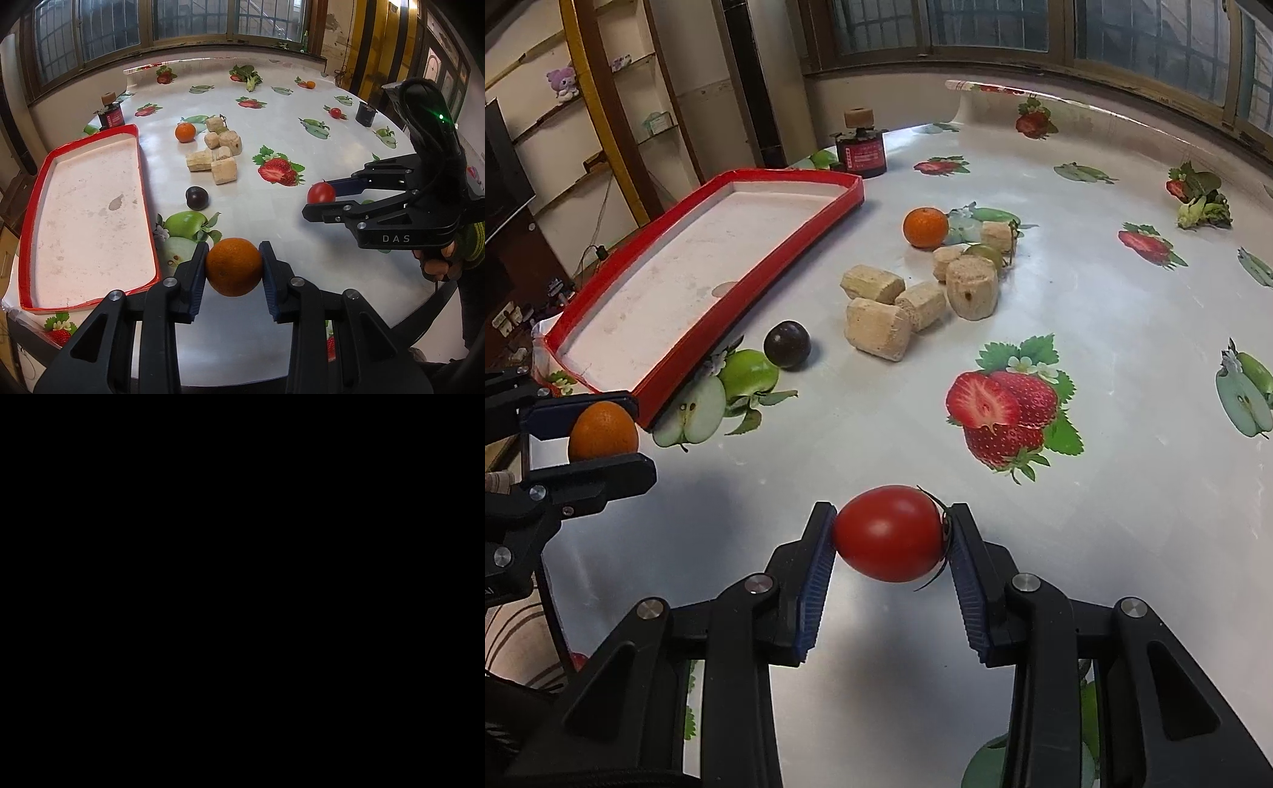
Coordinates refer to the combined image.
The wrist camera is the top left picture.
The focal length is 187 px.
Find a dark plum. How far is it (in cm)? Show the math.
Location: (197, 197)
Opposite edges: (185, 198), (209, 198)
Apparent span = 209 - 185 = 24 px
Physical span ≈ 2.7 cm
Depth = focal length × physical span / apparent span = 187 × 2.7 / 24 = 21.0 cm
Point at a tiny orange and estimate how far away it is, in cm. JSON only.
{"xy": [311, 84], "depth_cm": 58.9}
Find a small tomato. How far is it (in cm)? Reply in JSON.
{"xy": [335, 113], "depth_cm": 41.9}
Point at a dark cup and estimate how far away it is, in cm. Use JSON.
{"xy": [367, 114], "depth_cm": 40.4}
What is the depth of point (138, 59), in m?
0.960
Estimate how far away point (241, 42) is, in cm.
98.2
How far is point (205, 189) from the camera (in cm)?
24.1
